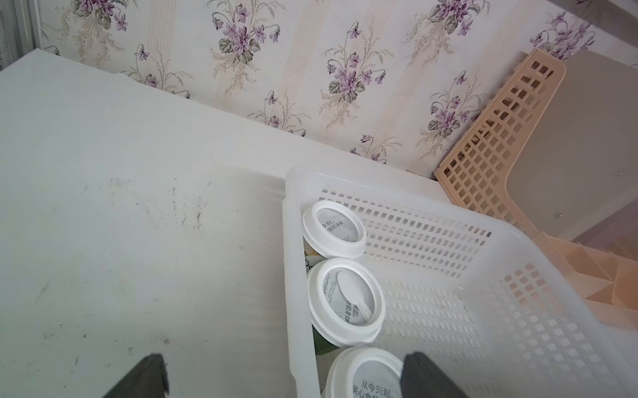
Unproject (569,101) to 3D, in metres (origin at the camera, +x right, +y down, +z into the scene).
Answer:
(0.419, -0.155, 0.556)

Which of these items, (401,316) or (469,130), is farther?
(469,130)

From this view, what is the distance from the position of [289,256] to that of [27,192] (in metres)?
0.278

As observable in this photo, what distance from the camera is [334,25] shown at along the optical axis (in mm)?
502

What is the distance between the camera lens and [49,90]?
37.3cm

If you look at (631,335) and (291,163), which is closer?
(291,163)

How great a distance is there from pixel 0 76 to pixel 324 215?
46.3 centimetres

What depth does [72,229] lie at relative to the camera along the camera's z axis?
26.5cm

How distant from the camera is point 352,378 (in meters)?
0.209

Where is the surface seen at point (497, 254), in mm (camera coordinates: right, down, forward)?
(232, 69, 423)

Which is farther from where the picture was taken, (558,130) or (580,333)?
(558,130)

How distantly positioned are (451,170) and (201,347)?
0.614 metres

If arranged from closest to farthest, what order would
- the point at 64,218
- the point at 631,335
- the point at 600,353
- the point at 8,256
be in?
the point at 8,256
the point at 64,218
the point at 600,353
the point at 631,335

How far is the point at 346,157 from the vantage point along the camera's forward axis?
1.967 feet

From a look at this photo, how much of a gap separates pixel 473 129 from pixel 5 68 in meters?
0.804

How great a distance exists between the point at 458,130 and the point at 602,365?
45.3 centimetres

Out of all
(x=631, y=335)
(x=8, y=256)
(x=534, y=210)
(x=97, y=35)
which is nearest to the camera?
(x=8, y=256)

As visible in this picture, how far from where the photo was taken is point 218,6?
45.1 centimetres

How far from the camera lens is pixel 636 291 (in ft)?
1.916

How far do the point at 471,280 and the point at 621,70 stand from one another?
39.0 cm

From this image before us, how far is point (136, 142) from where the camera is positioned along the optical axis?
381 millimetres

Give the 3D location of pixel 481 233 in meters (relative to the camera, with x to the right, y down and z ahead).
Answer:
(0.203, 0.041, 0.404)

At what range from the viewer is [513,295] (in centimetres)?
40.9
